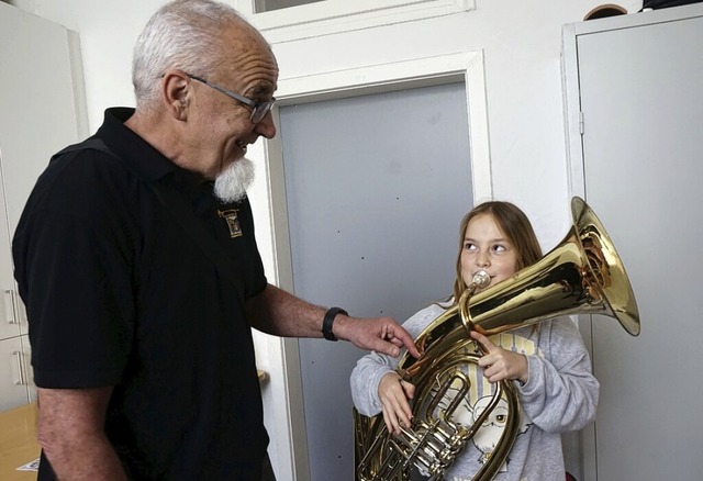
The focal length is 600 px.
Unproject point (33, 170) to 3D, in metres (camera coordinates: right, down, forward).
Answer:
(-1.14, -0.25, 2.16)

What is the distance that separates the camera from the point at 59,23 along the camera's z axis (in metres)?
2.38

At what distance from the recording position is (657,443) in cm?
163

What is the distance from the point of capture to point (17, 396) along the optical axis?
2105 mm

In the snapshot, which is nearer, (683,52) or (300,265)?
(683,52)

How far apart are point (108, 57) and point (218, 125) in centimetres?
166

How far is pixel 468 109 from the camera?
1.96 meters

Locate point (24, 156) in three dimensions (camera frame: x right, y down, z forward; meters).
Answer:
(-1.15, -0.30, 2.12)

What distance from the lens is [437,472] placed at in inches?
50.1

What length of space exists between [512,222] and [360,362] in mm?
493

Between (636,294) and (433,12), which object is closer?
(636,294)

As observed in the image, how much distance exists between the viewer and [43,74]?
2.21 m

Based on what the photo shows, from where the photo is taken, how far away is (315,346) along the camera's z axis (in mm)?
2477

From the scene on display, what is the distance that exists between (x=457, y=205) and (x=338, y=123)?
55 cm

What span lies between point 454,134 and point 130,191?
1.53 m

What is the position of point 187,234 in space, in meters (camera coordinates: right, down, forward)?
(-0.26, -0.01, 0.94)

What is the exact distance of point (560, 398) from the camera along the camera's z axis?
1.25m

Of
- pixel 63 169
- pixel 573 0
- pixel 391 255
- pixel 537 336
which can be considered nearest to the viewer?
pixel 63 169

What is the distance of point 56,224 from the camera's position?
0.77 metres

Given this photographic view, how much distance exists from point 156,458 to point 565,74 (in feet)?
4.54

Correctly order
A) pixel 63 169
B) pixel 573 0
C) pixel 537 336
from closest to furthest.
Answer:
pixel 63 169 < pixel 537 336 < pixel 573 0

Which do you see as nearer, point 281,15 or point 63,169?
point 63,169

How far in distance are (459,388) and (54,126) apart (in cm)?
179
